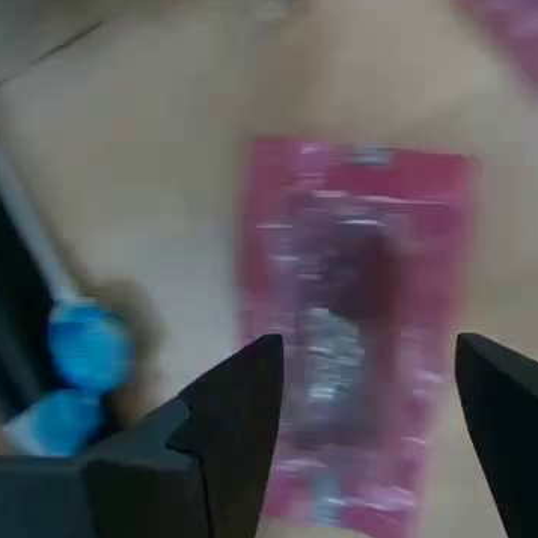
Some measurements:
The off-center distance of the flat pink packet at x=351, y=323 from the gripper centerline is 5 mm to the left.
In the pointing direction, the distance still to close between the jaws and the flat pink packet at x=351, y=323 is 26 mm.
